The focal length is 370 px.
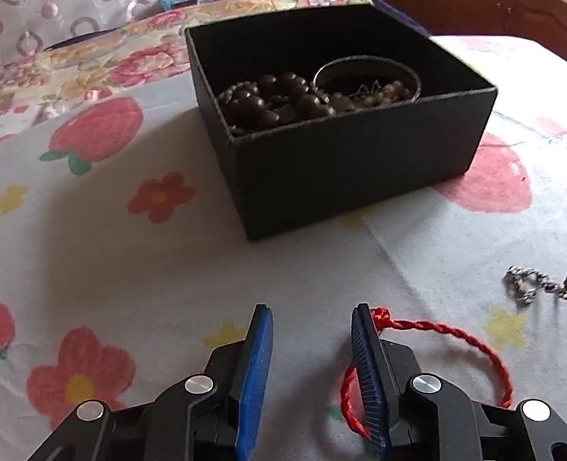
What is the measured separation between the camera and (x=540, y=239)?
153 millimetres

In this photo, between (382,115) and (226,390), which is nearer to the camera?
(226,390)

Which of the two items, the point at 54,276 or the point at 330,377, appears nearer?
the point at 330,377

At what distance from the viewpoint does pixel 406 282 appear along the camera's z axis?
0.473ft

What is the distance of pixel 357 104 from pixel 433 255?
9.2cm

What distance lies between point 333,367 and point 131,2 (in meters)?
2.026

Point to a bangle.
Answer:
(366,70)

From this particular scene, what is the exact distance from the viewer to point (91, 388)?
120mm

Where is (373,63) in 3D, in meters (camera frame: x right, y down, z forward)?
(0.051, -0.096, 0.191)

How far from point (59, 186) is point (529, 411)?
0.241 meters

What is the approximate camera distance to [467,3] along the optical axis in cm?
119.4

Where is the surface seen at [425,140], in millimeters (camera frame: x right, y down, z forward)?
(61, -39, 147)

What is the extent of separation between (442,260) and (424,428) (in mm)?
97

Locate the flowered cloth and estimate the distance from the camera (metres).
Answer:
(76,236), 0.167 metres

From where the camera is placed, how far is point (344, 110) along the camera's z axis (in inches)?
6.93

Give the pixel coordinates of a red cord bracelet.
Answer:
(439, 334)

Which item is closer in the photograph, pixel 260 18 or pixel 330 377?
pixel 330 377

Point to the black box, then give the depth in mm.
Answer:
(355, 171), 147 mm

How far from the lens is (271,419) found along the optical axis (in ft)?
0.373

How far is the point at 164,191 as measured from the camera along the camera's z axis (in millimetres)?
183

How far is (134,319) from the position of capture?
5.47 inches
